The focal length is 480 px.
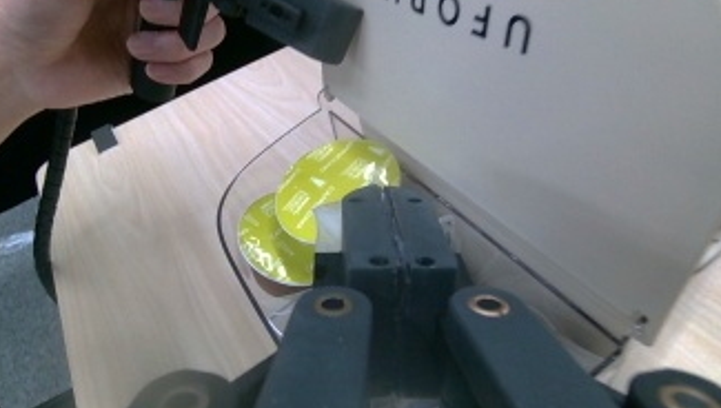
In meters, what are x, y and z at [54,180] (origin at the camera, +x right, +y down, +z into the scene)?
(-0.208, -0.016, 0.316)

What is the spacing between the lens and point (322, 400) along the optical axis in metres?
0.055

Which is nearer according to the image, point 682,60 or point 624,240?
point 682,60

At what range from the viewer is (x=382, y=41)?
6.72 inches

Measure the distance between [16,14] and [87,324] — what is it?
7.81 inches

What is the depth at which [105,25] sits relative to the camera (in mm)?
242

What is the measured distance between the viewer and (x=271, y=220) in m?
0.215

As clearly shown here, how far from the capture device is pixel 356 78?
0.196 meters

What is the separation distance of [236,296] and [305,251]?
124 mm

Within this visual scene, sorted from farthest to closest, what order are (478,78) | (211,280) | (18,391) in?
(18,391), (211,280), (478,78)

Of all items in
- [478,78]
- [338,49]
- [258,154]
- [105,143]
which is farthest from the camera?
[105,143]

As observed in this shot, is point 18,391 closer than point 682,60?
No

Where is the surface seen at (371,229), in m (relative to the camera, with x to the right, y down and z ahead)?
(0.002, 0.005, 0.095)

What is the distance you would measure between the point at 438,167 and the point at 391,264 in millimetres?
92

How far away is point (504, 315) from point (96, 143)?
495 mm

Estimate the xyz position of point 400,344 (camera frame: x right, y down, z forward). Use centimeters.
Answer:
(0.7, 2.5, 8.5)

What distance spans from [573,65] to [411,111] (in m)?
0.067

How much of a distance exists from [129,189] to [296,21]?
0.303 meters

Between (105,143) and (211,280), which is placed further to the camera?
(105,143)

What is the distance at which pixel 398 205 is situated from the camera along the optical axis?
0.110 m

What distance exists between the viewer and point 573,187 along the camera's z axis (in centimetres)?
12.4

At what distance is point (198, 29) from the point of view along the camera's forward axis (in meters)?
0.196

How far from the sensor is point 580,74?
11.2cm
